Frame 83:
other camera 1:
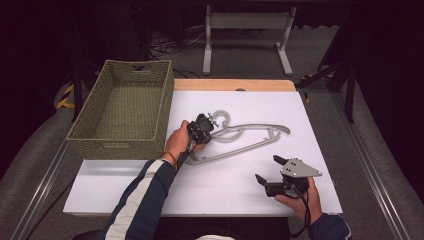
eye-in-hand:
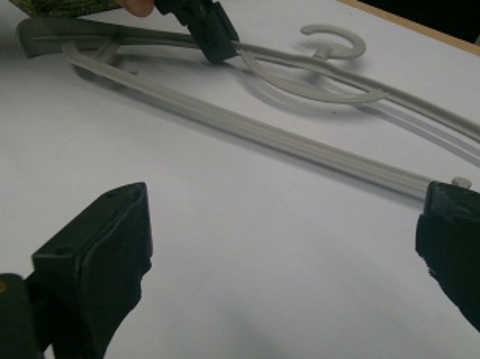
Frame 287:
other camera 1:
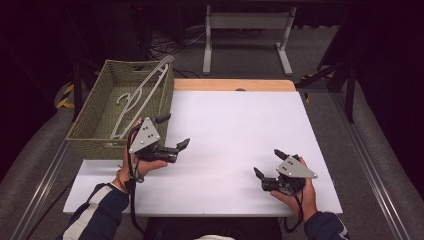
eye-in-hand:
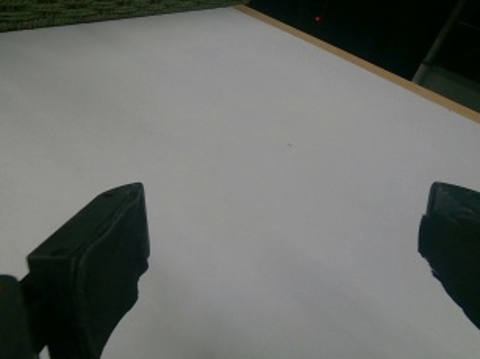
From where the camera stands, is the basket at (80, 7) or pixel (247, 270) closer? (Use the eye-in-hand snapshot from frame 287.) Pixel (247, 270)
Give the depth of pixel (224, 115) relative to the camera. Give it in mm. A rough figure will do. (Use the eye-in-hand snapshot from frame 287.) 273 millimetres
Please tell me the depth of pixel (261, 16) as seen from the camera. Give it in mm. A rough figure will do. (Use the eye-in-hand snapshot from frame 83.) 380 millimetres
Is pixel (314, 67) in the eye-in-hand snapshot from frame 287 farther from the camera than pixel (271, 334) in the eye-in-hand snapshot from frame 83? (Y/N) Y
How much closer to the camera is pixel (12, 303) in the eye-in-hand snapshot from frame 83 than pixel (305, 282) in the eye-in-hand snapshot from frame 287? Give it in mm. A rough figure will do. 114 millimetres
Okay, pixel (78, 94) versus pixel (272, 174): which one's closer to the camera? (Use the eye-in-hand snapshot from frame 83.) Pixel (272, 174)
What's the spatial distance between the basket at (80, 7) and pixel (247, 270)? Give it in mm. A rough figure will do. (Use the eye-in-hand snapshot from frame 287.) 320 millimetres
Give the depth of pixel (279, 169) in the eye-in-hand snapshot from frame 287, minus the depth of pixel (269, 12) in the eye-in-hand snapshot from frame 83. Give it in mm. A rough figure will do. -153 millimetres
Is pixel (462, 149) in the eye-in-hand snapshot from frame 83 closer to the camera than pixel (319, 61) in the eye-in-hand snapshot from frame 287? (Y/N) Y
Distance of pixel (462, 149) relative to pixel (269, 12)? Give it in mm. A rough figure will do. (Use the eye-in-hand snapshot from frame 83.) 259 millimetres
